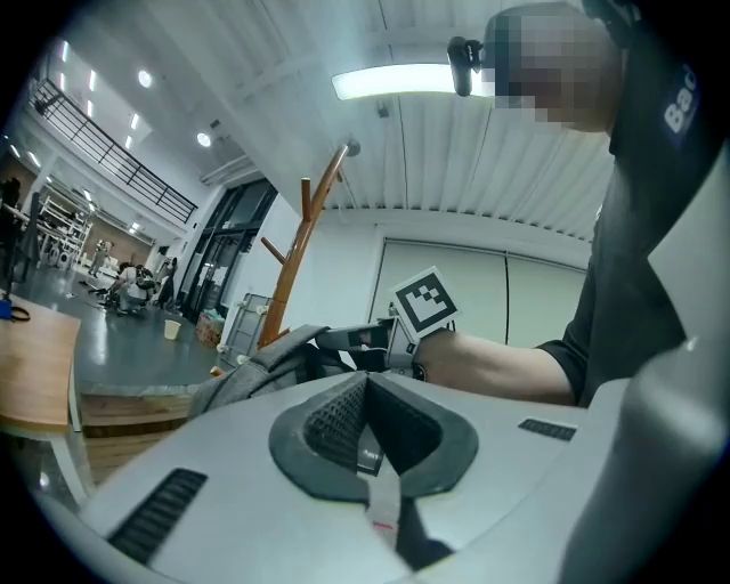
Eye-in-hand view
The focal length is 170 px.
**Question:** Report the depth value at the spot at (381,227). Report lengths in feet. A rough figure will do. Don't use digits.
**Answer:** Eight feet

**Question:** What's the depth to the spot at (232,257)? Report lengths in feet. A rough figure will do. Don't use digits.
**Answer:** Eleven feet

**Question:** Which is farther out, the spot at (272,249) or the spot at (491,161)?
**Answer:** The spot at (491,161)

**Question:** Which has more distance from the camera: the spot at (382,272) or the spot at (489,160)?
**Answer:** The spot at (382,272)

**Question:** Compute the depth of the spot at (273,173) in camera coordinates. Report lengths in feet. A rough figure will do. Don't use digits.
**Answer:** Five feet

